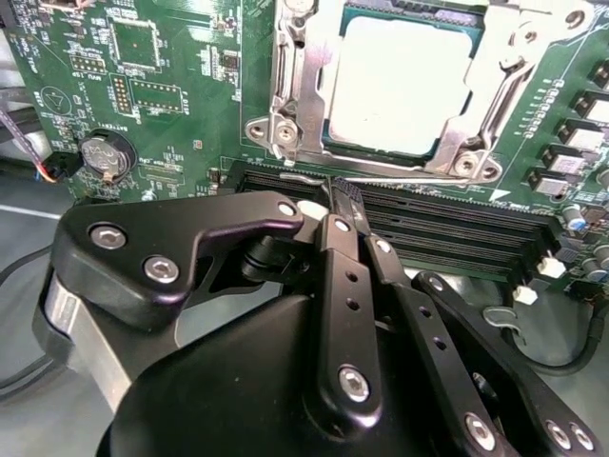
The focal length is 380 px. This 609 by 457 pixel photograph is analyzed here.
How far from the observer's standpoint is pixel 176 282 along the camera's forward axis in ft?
0.237

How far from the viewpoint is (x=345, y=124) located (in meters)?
0.136

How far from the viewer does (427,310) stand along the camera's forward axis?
0.324 feet

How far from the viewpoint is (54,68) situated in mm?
144

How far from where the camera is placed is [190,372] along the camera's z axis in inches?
2.38

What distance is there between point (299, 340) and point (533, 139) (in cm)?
11.9

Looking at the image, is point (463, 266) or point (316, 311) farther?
point (463, 266)

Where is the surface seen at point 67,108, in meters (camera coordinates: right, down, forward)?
(-0.099, -0.050, 0.156)

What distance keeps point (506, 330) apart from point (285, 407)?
0.497 ft

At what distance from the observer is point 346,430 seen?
2.40 inches

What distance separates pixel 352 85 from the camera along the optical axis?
12.6 centimetres

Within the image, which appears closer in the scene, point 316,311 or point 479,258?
point 316,311

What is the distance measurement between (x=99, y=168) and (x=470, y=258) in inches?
6.97

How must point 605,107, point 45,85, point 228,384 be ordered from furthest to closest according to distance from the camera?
point 45,85 → point 605,107 → point 228,384

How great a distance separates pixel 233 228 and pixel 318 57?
0.065 metres

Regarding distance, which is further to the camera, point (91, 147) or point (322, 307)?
point (91, 147)

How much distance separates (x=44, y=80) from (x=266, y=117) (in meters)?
0.091

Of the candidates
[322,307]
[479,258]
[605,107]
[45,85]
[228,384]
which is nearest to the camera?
[228,384]

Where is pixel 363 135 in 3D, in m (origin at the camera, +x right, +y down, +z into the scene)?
(0.022, -0.033, 0.137)

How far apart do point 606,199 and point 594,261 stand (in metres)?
0.036

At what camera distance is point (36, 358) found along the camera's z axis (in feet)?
0.470

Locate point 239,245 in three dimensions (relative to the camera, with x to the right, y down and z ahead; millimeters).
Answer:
(-18, 5, 108)

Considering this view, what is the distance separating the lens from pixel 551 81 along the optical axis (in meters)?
0.123
